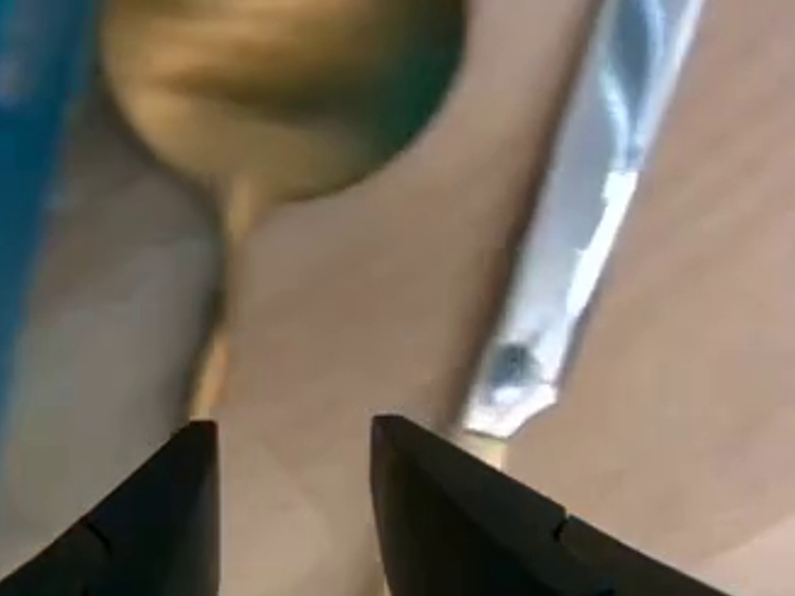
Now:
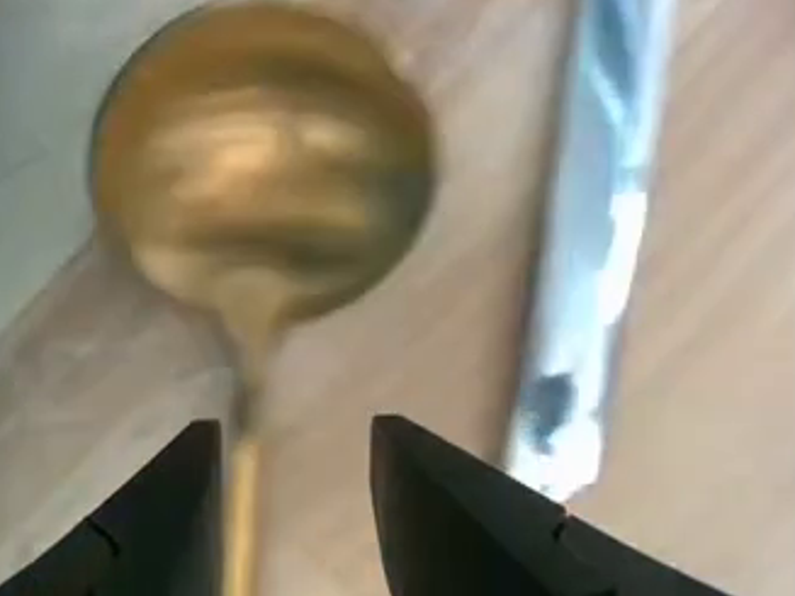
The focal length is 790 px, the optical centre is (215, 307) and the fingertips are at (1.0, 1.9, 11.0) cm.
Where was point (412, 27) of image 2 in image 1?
out of view
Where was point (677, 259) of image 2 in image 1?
[678, 193]
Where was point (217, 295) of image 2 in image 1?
[208, 164]
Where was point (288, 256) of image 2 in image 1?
[287, 126]
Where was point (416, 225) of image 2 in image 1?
[426, 115]
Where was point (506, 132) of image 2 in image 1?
[536, 37]
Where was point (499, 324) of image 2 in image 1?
[490, 239]
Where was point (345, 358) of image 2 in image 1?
[330, 248]
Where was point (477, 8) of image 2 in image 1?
out of view
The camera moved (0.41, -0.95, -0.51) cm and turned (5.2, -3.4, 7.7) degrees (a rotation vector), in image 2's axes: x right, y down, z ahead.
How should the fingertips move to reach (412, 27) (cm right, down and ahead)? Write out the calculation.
In image 1: out of view, so can't triangulate
Depth ~ 11.6 cm
Right of the camera = (x - centre x) * depth / focal length = (412 - 215) * 11.6 / 790 = 2.9 cm
Down from the camera = (y - centre y) * depth / focal length = (27 - 307) * 11.6 / 790 = -4.1 cm
From the fingertips = (right, down, depth) - fingertips = (2.9, -4.1, 11.6) - (1.0, 1.9, 11.0) = (1.9, -6.0, 0.6) cm
Would closing now pinch that exact spot? no
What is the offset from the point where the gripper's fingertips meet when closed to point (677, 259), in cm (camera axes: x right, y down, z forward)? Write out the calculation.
In image 1: (678, 193)
Lens distortion: small
Without the rotation = (678, 193) rotated by (-5.2, 3.4, -7.7) degrees = (721, 197)
Disparity in y = 197 - 259 = -62 px
Pixels from centre = 197 - 307 = -110 px
Depth = (focal length * move down - pixels from centre * move ahead) / disparity = (790 * (-0.95) - (-110) * (-0.51)) / (-62) = (-750.5 - 56.1) / (-62) = -806.6 / (-62) = 13.0 cm
Right of the camera = (x - centre x) * depth / focal length = (677 - 215) * 13.0 / 790 = 7.6 cm
Down from the camera = (y - centre y) * depth / focal length = (259 - 307) * 13.0 / 790 = -0.8 cm
From the fingertips = (right, down, depth) - fingertips = (7.6, -0.8, 13.0) - (1.0, 1.9, 11.0) = (6.6, -2.7, 2.0) cm
Would closing now pinch that exact spot? no
